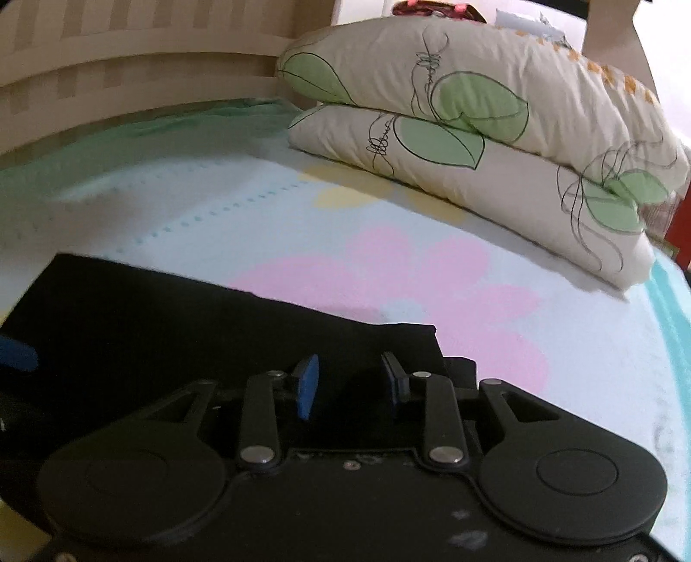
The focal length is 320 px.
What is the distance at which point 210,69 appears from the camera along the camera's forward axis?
2.257ft

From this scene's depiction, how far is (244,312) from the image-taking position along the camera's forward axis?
0.577ft

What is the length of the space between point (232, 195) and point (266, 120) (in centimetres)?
51.4

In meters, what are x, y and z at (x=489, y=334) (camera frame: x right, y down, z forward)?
(0.105, 0.034, 0.233)

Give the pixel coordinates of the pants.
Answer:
(173, 320)

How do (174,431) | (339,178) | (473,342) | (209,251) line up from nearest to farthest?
(174,431)
(473,342)
(209,251)
(339,178)

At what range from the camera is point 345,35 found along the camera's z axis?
39.0cm

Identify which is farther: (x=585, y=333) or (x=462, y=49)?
(x=462, y=49)

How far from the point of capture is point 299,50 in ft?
1.402

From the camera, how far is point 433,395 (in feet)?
0.271

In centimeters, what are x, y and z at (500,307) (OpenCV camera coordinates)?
(12.9, 1.5, 26.3)

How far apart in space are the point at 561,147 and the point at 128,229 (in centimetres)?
51.3

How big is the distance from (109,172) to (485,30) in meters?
0.612

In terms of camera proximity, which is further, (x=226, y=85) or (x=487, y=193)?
(x=226, y=85)

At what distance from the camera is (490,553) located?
1.29 inches

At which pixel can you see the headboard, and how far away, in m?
[130,74], 0.500 m

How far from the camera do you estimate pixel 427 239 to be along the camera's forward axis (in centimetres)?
34.0

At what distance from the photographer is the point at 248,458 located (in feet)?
0.178

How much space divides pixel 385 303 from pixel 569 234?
0.280 metres

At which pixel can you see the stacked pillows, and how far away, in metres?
(497, 143), 0.374 metres
